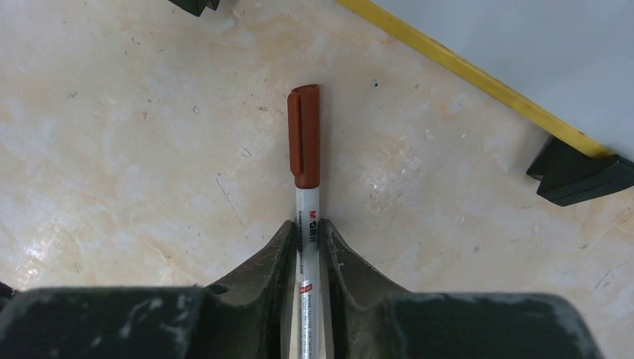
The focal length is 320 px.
**In terms of distance from the camera, does the red-capped marker at x=305, y=142 exceed the spot at pixel x=469, y=30? Return a boolean.**
true

**Please tell me the depth of the spot at pixel x=315, y=126 as seen from the camera. Measure in metres.**
0.129 m

**What's the range from the camera to the spot at pixel x=293, y=284, in metres?**
0.143 m

**How far does the spot at pixel x=144, y=98 lie from the point of view of this shot, in metres?**
0.136 m

**whether the spot at pixel x=569, y=132 is farther from the viewer than the spot at pixel x=600, y=289
Return a boolean.**
false

**Looking at this photo, what's the depth of the spot at pixel x=283, y=231, in metres?**
0.126 m

